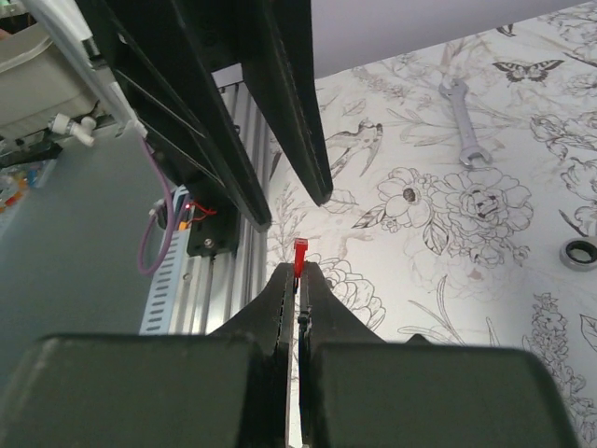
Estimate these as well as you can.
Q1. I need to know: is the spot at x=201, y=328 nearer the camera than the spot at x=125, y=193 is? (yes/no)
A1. Yes

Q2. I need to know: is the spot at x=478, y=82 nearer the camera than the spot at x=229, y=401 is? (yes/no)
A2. No

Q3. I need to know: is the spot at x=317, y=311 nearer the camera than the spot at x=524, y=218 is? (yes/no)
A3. Yes

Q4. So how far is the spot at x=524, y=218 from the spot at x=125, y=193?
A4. A straight line from the spot at x=524, y=218 to the spot at x=125, y=193 would be 58.4 cm long.

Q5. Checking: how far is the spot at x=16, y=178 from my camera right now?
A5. The spot at x=16, y=178 is at a depth of 75.8 cm.

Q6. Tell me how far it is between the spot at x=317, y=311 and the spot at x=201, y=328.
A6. The direct distance between the spot at x=317, y=311 and the spot at x=201, y=328 works out to 36.1 cm.

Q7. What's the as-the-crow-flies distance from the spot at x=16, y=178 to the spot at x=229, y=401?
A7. As the crow flies, the spot at x=16, y=178 to the spot at x=229, y=401 is 94.3 cm.

